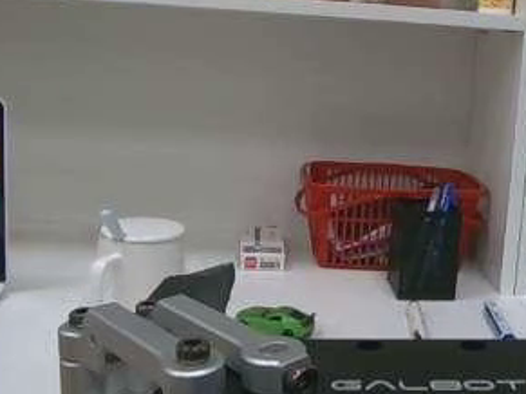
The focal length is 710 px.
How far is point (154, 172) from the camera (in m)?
1.064
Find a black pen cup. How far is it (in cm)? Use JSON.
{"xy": [425, 246], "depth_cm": 84.0}
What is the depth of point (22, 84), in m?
1.032
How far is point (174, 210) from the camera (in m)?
1.071
